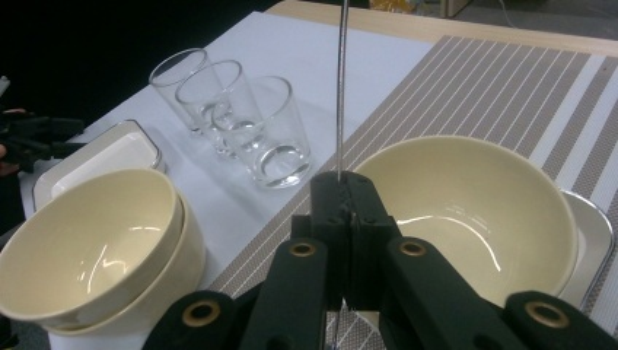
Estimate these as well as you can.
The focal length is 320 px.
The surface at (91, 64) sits 54.2 cm from the camera.
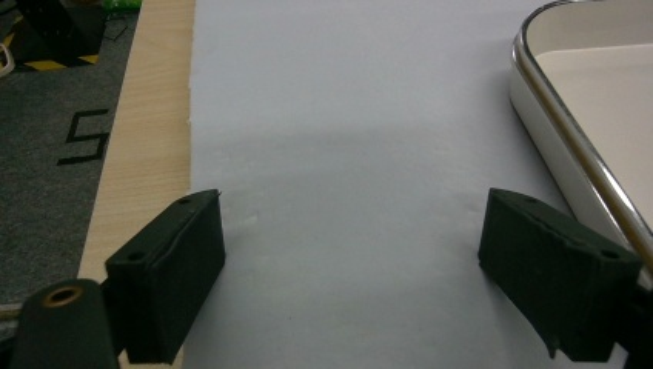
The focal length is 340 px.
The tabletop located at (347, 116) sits 13.7 cm from the camera.
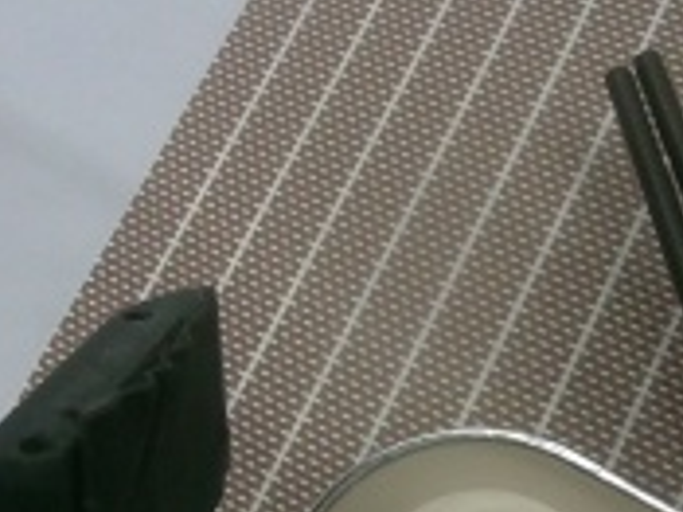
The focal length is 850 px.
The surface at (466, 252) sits 15.2 cm from the camera.
